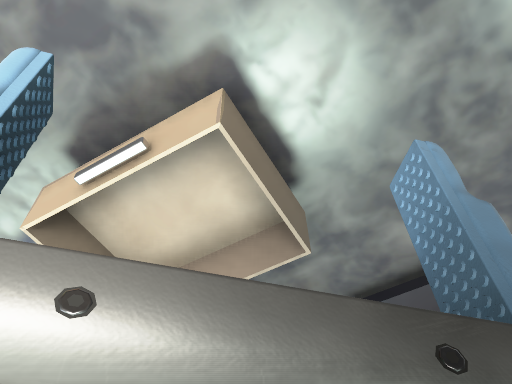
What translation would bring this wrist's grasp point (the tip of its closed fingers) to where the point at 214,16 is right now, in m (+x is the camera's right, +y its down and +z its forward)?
(-0.023, -0.101, 0.183)

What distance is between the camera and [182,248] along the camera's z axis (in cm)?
42.4

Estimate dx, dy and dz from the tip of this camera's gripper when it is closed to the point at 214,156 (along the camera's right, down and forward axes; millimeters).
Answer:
(-26, -6, 217)

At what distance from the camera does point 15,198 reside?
1.392ft

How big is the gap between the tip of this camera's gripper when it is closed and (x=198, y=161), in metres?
0.222

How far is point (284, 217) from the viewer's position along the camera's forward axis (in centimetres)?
34.5

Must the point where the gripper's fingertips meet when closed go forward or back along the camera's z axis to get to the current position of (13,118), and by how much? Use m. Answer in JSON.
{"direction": "back", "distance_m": 0.038}

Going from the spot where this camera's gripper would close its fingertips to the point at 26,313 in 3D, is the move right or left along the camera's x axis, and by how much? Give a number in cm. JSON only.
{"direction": "left", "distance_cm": 2.1}

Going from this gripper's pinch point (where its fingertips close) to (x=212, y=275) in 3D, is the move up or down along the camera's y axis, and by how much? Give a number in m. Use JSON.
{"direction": "down", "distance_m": 0.032}

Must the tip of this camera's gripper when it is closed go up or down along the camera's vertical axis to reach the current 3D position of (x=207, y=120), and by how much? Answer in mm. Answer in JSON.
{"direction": "up", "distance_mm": 25}

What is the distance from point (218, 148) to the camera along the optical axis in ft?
1.193

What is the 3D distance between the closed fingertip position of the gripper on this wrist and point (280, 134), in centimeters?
24.2

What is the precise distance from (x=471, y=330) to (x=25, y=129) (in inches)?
4.38

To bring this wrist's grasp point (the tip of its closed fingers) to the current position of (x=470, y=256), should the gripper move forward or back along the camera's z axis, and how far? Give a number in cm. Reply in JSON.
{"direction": "back", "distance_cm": 3.7}

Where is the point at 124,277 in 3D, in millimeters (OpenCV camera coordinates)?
(-17, 11, 63)

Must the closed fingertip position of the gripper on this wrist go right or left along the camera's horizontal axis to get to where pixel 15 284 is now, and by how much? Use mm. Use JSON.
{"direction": "left", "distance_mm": 23}

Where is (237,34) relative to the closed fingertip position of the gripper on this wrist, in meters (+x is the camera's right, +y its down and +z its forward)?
(-0.008, -0.091, 0.190)

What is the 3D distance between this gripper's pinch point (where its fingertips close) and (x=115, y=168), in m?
0.204

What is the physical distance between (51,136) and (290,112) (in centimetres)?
19.2

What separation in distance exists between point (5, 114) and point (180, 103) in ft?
0.884
